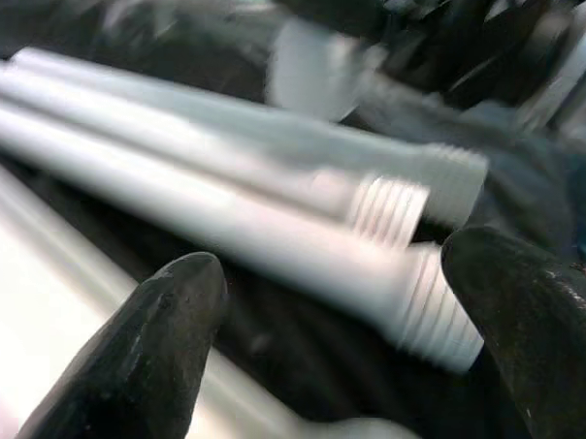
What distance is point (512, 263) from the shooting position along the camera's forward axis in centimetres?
7.6

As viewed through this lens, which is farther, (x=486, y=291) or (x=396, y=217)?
(x=396, y=217)

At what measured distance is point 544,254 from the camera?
7.5 cm

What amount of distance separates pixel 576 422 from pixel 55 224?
0.21 metres

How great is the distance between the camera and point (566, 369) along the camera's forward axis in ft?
0.20

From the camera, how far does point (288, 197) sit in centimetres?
16.7

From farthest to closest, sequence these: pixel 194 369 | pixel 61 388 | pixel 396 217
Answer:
pixel 396 217, pixel 194 369, pixel 61 388

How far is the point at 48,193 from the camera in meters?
0.21

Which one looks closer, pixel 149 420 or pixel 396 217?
pixel 149 420

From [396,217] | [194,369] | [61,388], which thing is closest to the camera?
[61,388]

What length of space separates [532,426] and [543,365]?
0.01 meters

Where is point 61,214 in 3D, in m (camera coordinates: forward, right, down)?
(0.197, -0.114, -0.002)

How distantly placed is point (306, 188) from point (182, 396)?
0.11m

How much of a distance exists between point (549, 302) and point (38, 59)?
33.3 cm

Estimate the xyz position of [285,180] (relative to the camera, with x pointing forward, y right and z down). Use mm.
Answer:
(170, -3, -17)

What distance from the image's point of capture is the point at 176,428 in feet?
0.23

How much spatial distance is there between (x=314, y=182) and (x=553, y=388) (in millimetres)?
118

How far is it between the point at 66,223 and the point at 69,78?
0.377ft

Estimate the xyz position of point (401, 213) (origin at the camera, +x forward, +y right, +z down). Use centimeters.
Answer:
(15.2, 4.2, -0.2)

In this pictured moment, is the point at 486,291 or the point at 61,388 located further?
the point at 486,291

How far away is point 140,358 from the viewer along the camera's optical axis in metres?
0.06

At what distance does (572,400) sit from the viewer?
59 millimetres

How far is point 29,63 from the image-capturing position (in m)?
0.27
